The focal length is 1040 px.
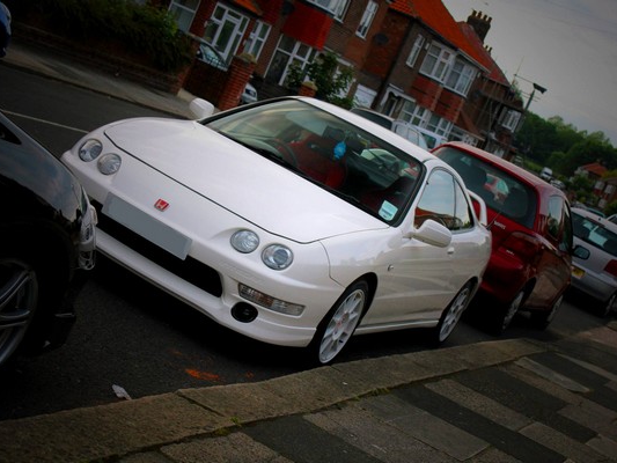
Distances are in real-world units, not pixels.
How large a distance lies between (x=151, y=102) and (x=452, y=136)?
57.5 metres

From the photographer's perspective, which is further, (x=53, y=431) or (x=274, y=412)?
(x=274, y=412)

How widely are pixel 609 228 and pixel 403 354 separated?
509 inches

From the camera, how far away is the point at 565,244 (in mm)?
13302

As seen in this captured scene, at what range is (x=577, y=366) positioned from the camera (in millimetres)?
12107

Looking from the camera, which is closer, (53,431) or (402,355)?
(53,431)

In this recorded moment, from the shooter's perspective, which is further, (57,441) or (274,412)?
(274,412)

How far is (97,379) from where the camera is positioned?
207 inches

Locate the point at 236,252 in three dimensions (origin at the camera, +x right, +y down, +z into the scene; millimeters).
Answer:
(-431, 129, 6265)

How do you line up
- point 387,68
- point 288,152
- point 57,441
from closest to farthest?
point 57,441 → point 288,152 → point 387,68

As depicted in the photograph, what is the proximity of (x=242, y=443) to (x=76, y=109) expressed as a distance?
42.0ft

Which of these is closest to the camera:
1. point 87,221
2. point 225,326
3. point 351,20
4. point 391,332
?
point 87,221

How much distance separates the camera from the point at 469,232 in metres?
9.42

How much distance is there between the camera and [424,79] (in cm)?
6451

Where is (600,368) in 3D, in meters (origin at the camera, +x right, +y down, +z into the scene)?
(3.59, 1.69, 12.85)

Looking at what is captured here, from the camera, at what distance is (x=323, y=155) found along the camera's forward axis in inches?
310

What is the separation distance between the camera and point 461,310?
10010 mm

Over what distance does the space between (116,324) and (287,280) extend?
107cm

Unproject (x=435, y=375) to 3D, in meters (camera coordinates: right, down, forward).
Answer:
(0.97, 1.09, 7.93)

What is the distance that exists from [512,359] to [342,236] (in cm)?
428

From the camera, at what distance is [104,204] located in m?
6.58

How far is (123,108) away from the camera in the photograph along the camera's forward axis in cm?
2013

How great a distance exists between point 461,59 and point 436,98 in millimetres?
3383
